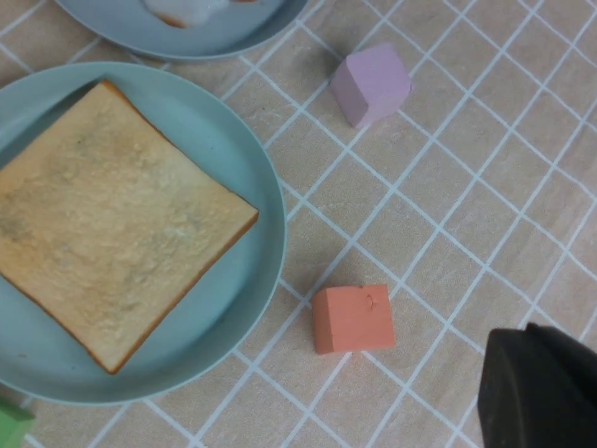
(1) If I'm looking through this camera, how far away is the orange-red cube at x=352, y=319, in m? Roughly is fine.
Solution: Looking through the camera, the orange-red cube at x=352, y=319 is about 0.30 meters away.
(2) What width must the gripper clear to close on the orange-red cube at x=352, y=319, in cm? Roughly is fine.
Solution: The breadth of the orange-red cube at x=352, y=319 is about 5 centimeters.
